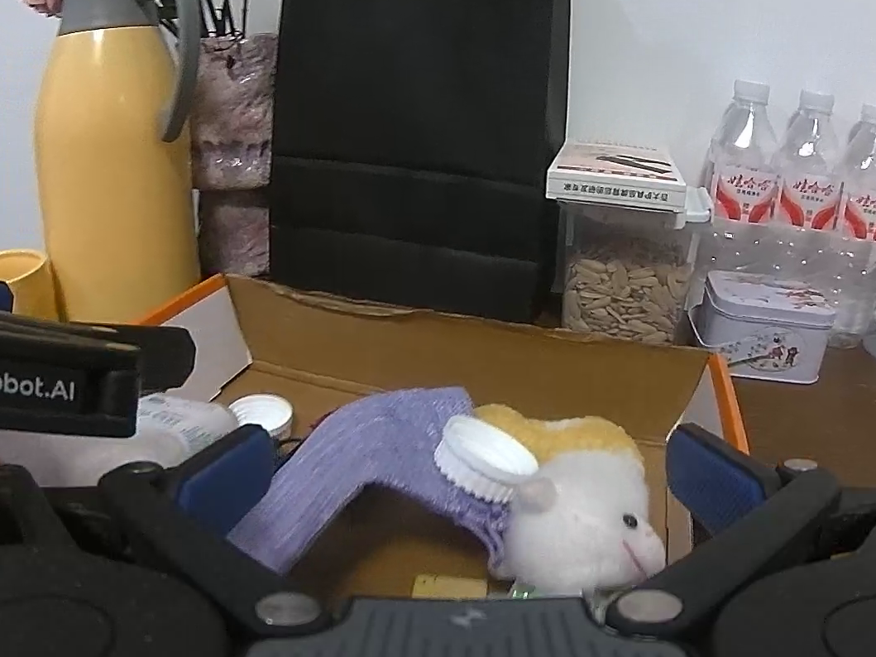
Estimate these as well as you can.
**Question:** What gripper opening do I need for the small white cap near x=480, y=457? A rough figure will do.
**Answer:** approx. 3 centimetres

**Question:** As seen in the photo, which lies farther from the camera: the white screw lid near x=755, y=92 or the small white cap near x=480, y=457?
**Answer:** the white screw lid

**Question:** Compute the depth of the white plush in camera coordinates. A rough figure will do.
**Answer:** approx. 20 centimetres

